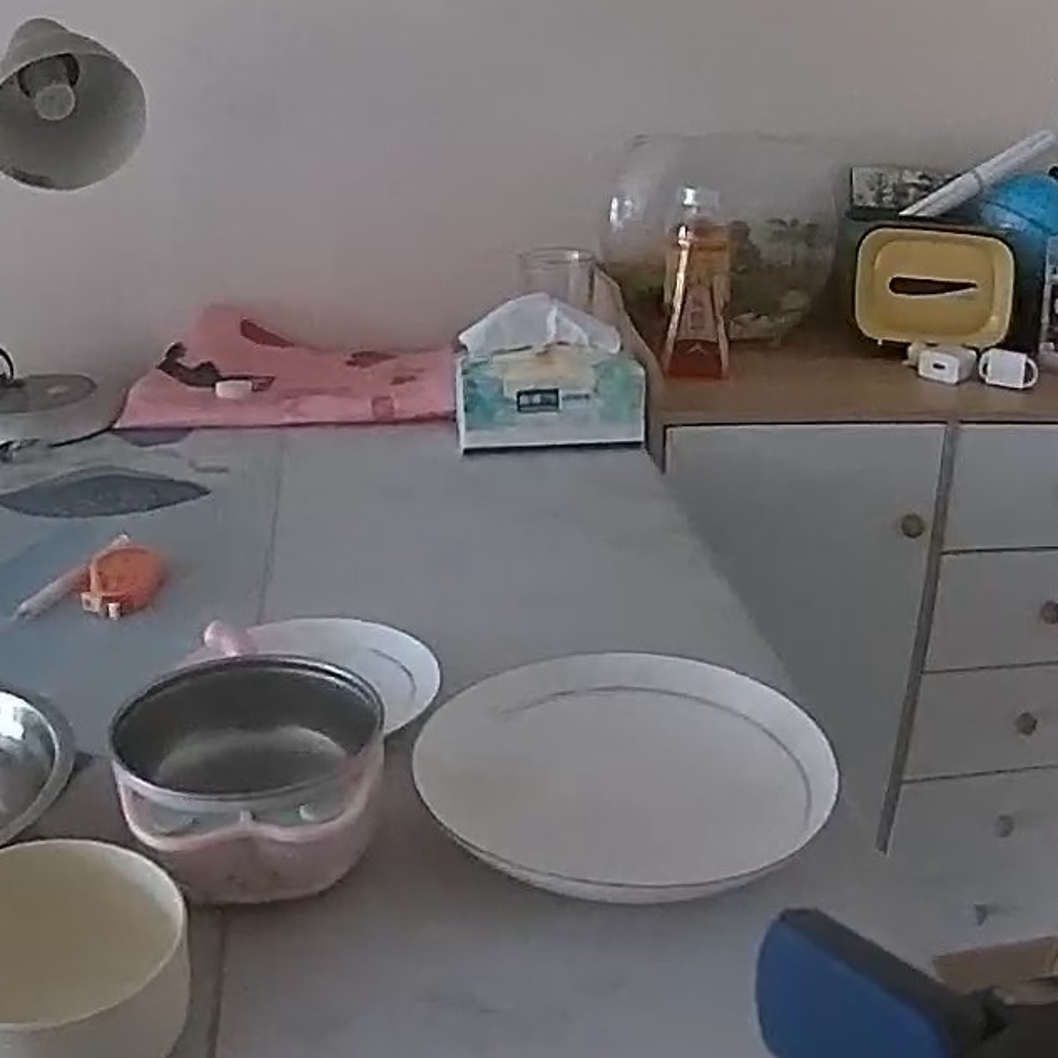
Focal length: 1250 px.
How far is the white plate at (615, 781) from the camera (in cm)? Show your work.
Actual size ≈ 21.1 cm
Edges: (415, 779), (838, 779)
Apparent size = 838 - 415 = 423 px
Depth = focal length · actual size / apparent size = 1250 · 21.1 / 423 = 62.4 cm
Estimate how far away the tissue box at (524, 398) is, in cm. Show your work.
Actual size ≈ 16.1 cm
Edges: (456, 401), (645, 393)
Apparent size = √((645 - 456)² + (401 - 393)²) = 189 px
Depth = focal length · actual size / apparent size = 1250 · 16.1 / 189 = 106.5 cm
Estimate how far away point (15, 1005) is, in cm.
46.7
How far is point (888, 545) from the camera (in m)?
1.115
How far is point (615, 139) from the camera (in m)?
1.268
